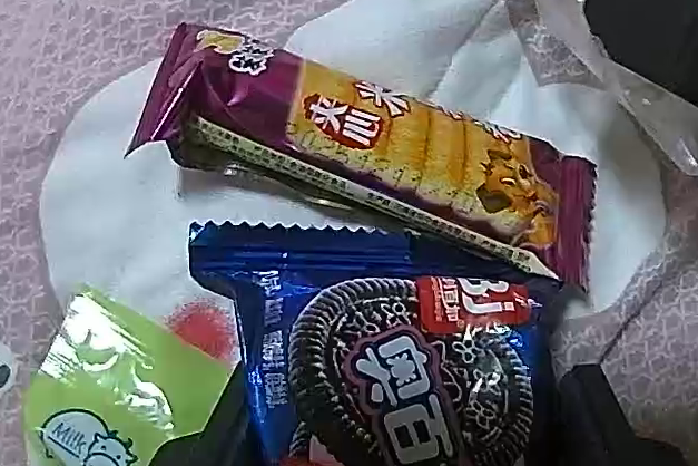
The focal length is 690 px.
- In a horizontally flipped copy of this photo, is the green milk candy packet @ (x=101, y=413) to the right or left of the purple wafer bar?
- right
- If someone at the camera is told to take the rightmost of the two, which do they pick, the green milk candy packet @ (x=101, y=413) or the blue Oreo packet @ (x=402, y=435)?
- the blue Oreo packet
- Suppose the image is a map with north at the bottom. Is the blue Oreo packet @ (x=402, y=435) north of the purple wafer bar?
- yes
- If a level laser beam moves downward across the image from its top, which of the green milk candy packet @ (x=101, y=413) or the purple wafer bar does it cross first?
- the purple wafer bar
